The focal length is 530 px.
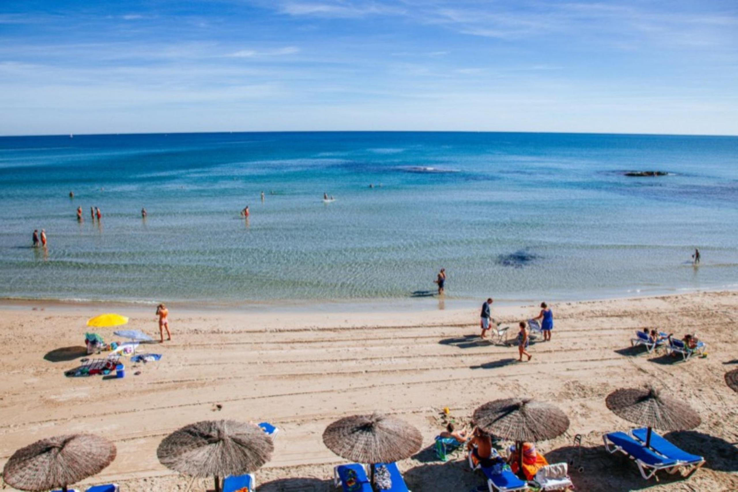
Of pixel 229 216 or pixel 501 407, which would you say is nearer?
pixel 501 407

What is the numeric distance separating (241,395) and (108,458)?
4.80 meters

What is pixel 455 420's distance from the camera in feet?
39.9

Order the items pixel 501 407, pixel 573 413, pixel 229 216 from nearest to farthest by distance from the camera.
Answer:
pixel 501 407, pixel 573 413, pixel 229 216

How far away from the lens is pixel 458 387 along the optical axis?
45.0 feet

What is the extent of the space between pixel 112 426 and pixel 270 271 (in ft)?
49.7

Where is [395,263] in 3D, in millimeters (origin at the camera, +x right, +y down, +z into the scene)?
(1384, 940, 28156)

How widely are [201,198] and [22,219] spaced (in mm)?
15558

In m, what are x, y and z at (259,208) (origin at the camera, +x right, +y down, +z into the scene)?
(-9.61, -3.30, 46.62)

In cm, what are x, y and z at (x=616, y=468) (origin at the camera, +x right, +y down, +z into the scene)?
(481, 433, 1033)

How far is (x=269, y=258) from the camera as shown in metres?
29.2

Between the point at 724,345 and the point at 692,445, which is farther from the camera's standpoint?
the point at 724,345

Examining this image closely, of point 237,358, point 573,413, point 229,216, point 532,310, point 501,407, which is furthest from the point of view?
point 229,216

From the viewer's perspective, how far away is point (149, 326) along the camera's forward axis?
19125 mm

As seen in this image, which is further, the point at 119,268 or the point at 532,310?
the point at 119,268

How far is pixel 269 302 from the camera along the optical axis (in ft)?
73.9

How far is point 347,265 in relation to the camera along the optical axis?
2773 cm

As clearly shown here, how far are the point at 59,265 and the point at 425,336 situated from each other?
21158 millimetres

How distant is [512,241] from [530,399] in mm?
24361

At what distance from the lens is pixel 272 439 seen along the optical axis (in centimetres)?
1087

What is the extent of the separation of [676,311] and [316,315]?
13822 millimetres

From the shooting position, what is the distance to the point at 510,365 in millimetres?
15016

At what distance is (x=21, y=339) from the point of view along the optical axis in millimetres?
17531
